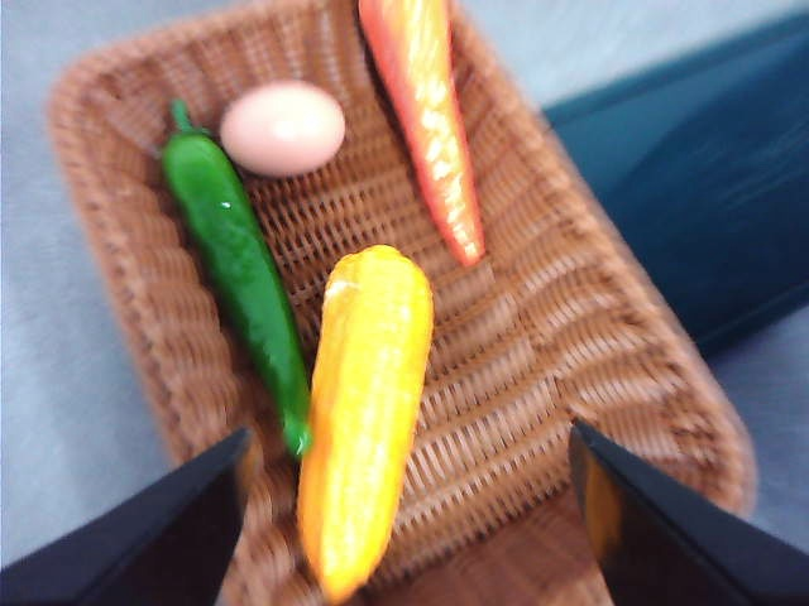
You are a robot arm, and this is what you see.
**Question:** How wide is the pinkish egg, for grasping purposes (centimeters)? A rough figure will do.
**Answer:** 6 centimeters

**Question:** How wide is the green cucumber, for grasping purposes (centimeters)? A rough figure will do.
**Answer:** 3 centimeters

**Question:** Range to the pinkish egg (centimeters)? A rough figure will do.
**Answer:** 27 centimeters

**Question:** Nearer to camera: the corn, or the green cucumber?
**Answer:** the corn

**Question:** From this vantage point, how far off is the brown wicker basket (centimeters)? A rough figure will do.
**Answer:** 25 centimeters

